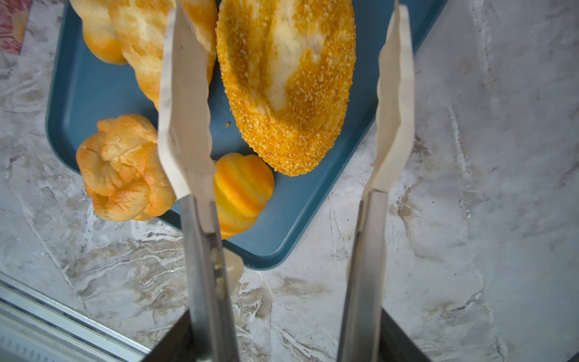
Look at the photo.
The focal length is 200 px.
Which of the two, the striped bun located at (241, 188) or the seeded loaf located at (288, 93), is further from the camera?
(A) the striped bun
(B) the seeded loaf
A
Depth estimate for the surface at (432, 24), please.
(A) 0.111 m
(B) 0.158 m
B
The knotted bun located at (122, 169) and the surface at (505, 316): which is further from the camera?
(A) the surface at (505, 316)
(B) the knotted bun located at (122, 169)
A
How far back from the lens is the surface at (281, 200)?
(A) 0.131 m
(B) 0.210 m
B
